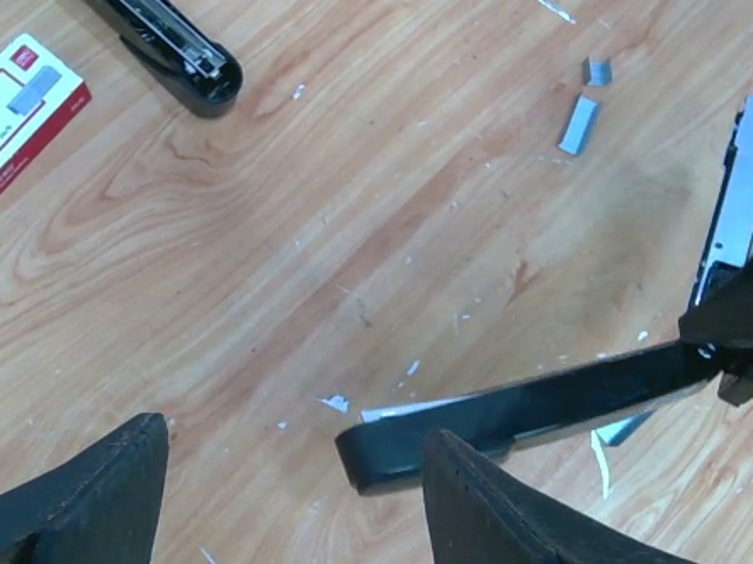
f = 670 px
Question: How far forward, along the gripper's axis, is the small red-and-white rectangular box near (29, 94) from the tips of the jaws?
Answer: About 8.0 in, forward only.

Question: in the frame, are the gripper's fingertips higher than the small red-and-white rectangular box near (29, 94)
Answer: No.

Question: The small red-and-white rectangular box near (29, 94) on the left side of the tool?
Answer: Yes.

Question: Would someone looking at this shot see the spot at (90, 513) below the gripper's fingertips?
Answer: Yes.

